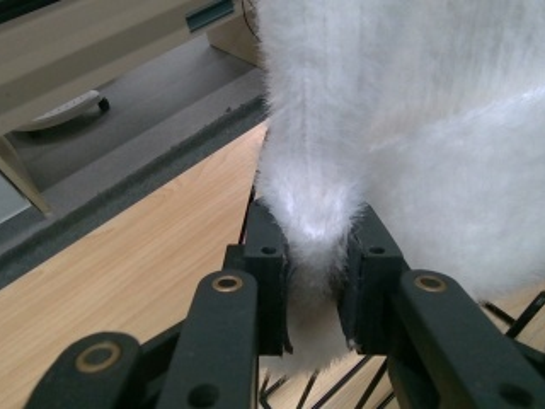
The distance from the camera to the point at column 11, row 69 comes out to 42 inches.
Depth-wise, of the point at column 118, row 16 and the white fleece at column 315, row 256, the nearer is the white fleece at column 315, row 256.
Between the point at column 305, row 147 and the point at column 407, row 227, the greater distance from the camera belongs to the point at column 407, row 227.
